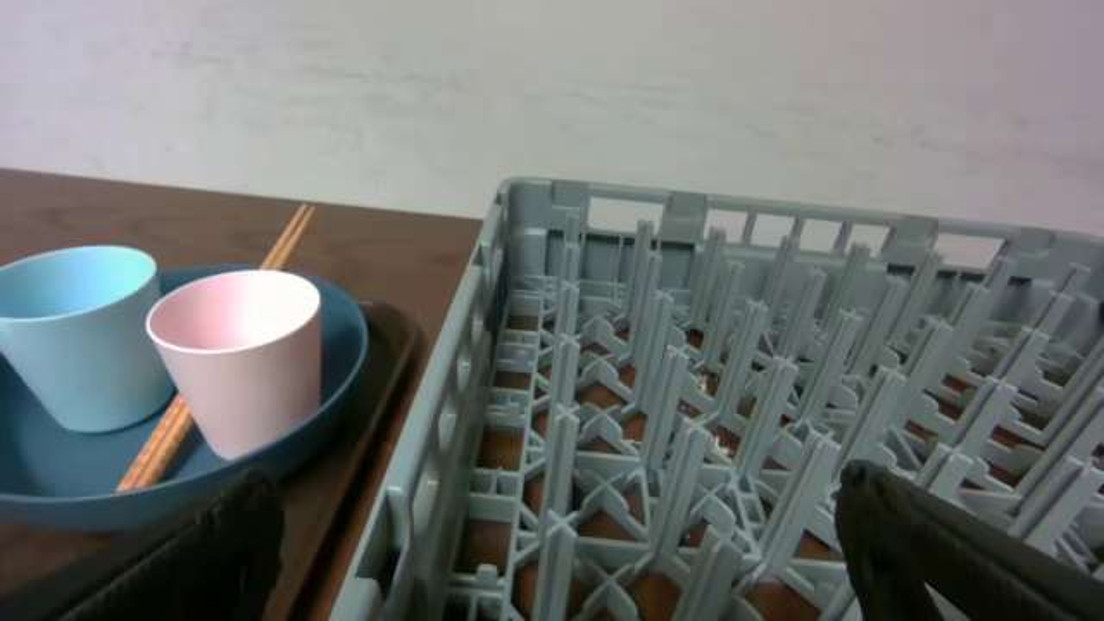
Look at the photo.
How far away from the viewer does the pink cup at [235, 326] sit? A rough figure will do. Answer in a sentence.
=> The pink cup at [235, 326] has a depth from the camera of 12 inches.
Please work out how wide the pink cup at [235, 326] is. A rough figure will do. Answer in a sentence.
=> The pink cup at [235, 326] has a width of 3 inches.
